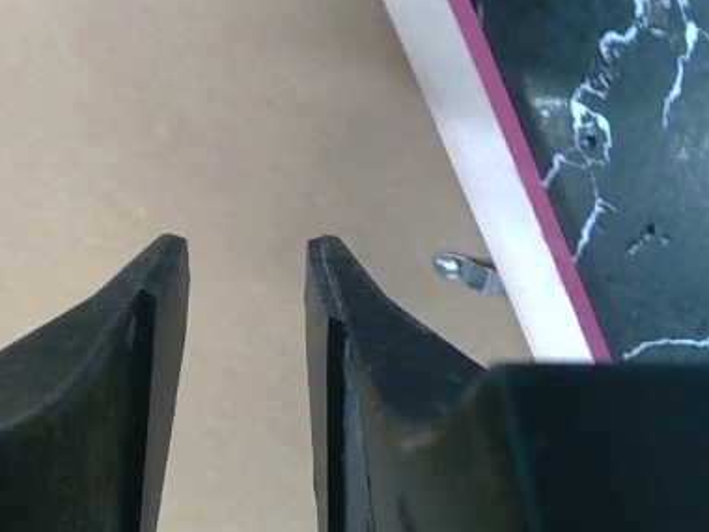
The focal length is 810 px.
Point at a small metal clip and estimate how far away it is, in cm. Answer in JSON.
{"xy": [459, 267], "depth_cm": 21.4}
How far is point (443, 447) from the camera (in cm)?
4.4
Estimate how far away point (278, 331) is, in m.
0.24
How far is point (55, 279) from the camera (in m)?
0.27
